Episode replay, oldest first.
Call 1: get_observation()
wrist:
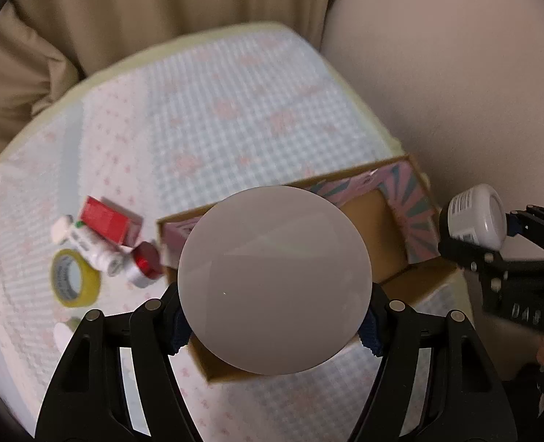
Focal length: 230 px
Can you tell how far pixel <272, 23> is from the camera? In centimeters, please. From the viewpoint of this photo, pixel <272, 23> is 45 cm away.
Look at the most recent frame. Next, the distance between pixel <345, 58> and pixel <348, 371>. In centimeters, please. Pixel <348, 371> lies at a distance from pixel <345, 58> of about 79 cm.
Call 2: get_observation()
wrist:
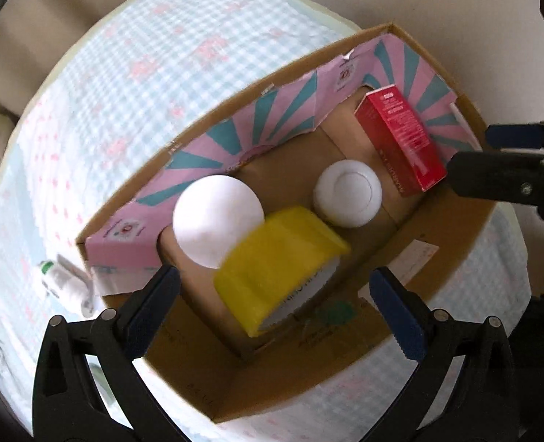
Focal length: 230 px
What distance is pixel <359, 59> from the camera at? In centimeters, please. The distance from the camera to pixel <359, 59> comes out to 14 cm.
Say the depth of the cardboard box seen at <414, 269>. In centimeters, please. The picture puts the cardboard box seen at <414, 269> at a depth of 13 cm.
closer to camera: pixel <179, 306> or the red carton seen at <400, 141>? Comparing pixel <179, 306> and the red carton seen at <400, 141>, the smaller distance from the camera belongs to the red carton seen at <400, 141>.
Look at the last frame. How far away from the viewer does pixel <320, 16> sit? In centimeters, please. The picture puts pixel <320, 16> at a depth of 21 cm.
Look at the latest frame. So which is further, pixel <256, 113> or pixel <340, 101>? Measured from the camera, the farther of pixel <256, 113> and pixel <340, 101> is pixel <340, 101>.
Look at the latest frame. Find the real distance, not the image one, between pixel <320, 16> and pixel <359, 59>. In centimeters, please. The distance of pixel <320, 16> from pixel <359, 59> is about 16 cm.
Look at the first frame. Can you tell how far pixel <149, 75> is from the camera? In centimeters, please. The distance from the camera to pixel <149, 75> is 36 cm.
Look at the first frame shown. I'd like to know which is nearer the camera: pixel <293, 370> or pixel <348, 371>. Between pixel <348, 371> and pixel <293, 370>, the nearer to the camera turns out to be pixel <293, 370>.
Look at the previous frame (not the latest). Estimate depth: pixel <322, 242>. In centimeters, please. The distance from the camera to pixel <322, 242> is 8 cm.
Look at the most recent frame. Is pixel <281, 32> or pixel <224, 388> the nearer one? Comparing pixel <281, 32> with pixel <224, 388>, the nearer to the camera is pixel <224, 388>.
